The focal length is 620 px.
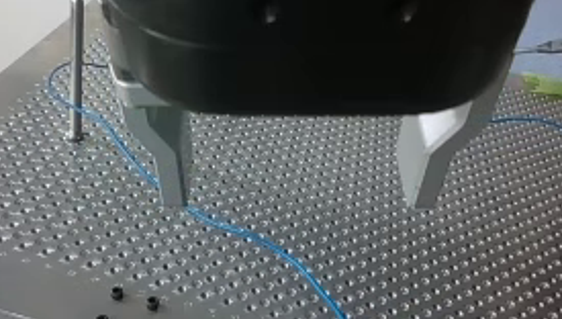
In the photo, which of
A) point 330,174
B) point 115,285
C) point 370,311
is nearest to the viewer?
point 115,285

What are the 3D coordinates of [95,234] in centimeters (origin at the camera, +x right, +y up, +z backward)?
(-16.6, -6.7, -54.8)

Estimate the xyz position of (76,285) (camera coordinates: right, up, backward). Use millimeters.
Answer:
(-165, -102, -496)

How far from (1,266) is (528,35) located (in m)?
1.01

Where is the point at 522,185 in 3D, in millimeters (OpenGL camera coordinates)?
(289, -31, -764)

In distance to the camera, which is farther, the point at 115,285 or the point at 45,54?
the point at 45,54

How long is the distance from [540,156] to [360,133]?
244 mm

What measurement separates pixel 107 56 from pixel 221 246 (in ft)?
1.23

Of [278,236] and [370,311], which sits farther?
[278,236]

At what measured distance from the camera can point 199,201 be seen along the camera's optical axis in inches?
24.21

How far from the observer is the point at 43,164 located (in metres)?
0.61

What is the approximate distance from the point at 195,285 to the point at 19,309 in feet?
0.46

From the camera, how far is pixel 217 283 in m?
0.53

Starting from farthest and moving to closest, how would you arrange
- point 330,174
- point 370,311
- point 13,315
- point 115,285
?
point 330,174, point 370,311, point 115,285, point 13,315

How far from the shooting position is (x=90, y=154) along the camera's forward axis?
0.64 m

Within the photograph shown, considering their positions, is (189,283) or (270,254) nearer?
(189,283)

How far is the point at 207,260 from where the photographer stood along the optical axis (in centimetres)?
55.0

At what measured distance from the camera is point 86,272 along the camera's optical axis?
50.9 centimetres

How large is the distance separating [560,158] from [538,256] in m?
0.23

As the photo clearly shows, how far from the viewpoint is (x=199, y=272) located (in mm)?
536

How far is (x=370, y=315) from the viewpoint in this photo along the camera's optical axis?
0.54m

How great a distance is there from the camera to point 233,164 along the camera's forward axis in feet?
2.22

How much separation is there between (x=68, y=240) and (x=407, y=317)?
0.994 feet
